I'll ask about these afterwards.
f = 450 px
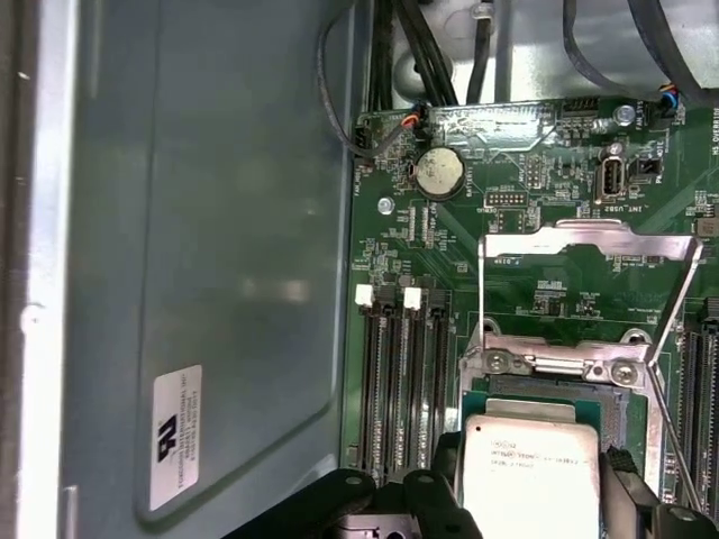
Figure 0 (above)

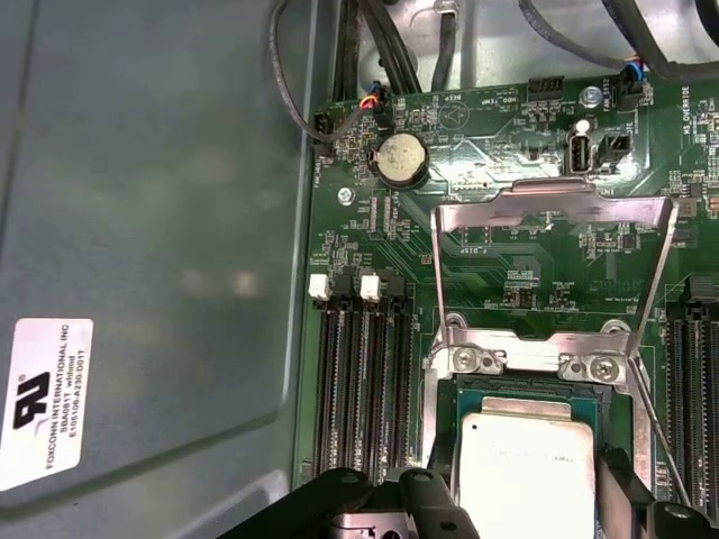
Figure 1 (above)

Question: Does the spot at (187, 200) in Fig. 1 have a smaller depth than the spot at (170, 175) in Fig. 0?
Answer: No.

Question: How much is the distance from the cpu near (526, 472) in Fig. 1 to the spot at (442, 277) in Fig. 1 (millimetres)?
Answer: Roughly 72 millimetres.

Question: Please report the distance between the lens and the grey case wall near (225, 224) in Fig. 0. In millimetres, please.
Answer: Roughly 116 millimetres.

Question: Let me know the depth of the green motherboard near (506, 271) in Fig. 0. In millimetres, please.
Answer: Roughly 180 millimetres.

